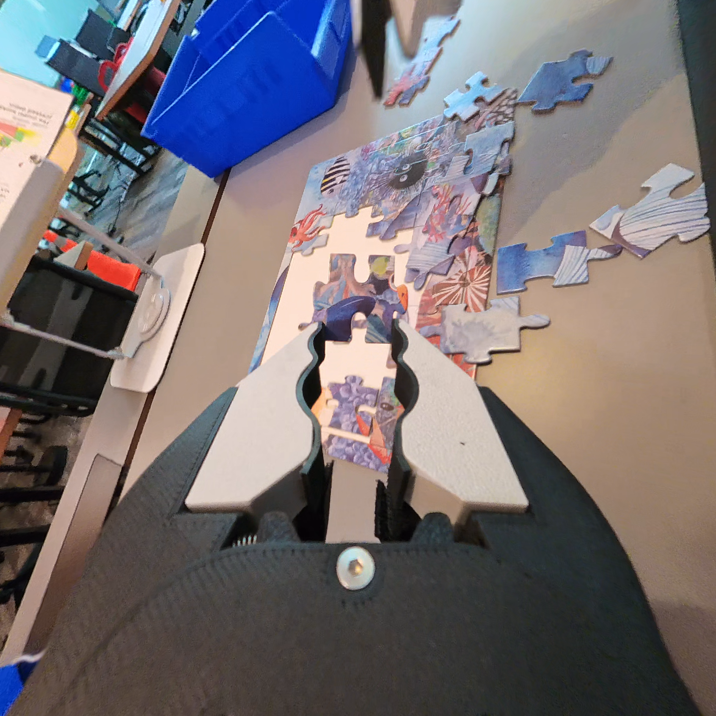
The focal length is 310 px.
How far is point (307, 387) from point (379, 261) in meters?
0.140

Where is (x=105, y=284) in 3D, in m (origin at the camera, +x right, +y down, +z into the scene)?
(-0.984, -0.288, 1.190)

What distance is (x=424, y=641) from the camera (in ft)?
0.138

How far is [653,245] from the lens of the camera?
15.7 centimetres

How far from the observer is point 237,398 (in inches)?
3.51

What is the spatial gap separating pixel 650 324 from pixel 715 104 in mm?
117

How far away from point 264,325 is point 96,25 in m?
4.669

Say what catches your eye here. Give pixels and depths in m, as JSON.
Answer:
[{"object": "grey counter", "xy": [585, 425], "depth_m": 0.151}, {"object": "blue bin", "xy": [246, 90], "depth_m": 0.360}]

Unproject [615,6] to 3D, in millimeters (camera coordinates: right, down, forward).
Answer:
(180, -246, 211)

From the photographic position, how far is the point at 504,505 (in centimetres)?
6.2

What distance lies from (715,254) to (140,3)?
4844mm

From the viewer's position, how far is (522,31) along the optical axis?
249mm

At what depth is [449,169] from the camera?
0.238 metres

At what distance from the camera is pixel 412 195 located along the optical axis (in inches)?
10.11

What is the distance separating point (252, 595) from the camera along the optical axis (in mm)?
46

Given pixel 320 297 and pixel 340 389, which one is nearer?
pixel 340 389

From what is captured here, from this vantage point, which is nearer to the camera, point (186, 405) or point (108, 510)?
point (186, 405)
